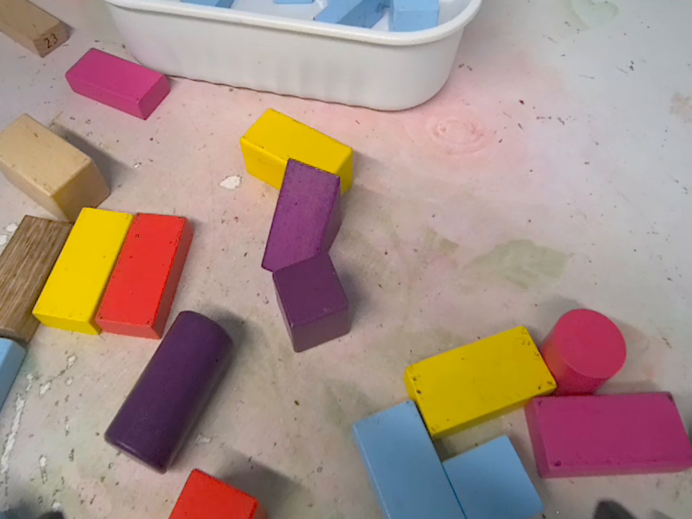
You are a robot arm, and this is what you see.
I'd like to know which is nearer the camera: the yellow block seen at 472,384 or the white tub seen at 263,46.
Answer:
The yellow block
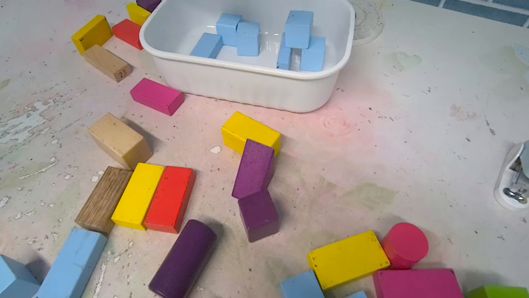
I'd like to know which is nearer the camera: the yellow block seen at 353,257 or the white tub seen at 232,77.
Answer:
The yellow block
